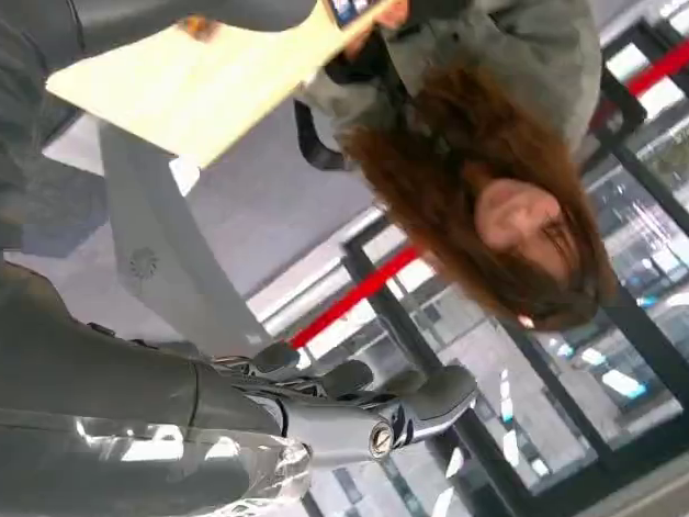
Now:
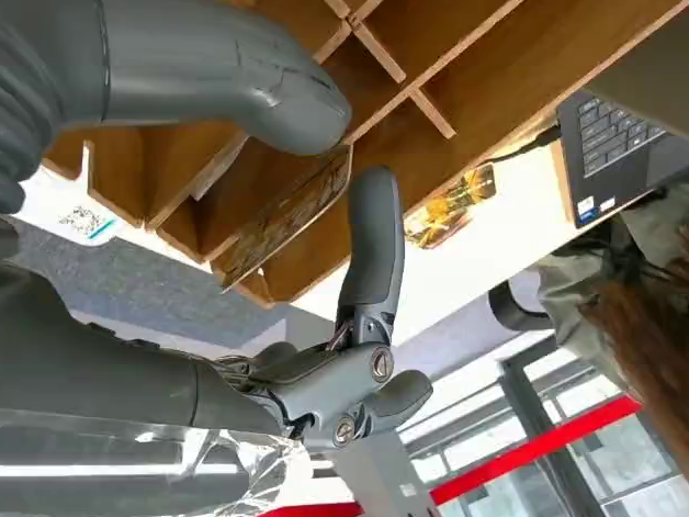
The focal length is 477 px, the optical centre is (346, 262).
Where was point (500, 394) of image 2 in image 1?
[346, 275]
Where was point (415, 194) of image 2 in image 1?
out of view
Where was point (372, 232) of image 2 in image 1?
out of view
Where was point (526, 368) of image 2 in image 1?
[364, 248]
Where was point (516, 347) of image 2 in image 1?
[352, 230]
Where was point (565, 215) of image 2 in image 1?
[327, 15]
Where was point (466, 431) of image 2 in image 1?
[319, 313]
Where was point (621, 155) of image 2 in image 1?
out of view
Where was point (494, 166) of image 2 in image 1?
out of view
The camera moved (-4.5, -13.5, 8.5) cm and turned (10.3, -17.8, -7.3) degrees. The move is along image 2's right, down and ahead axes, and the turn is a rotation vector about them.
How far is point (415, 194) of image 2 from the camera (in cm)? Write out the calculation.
Match in image 1: out of view, so can't triangulate
Depth: about 17.5 cm
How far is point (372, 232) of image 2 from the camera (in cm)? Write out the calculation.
Match in image 1: out of view, so can't triangulate
Depth: about 13.6 cm
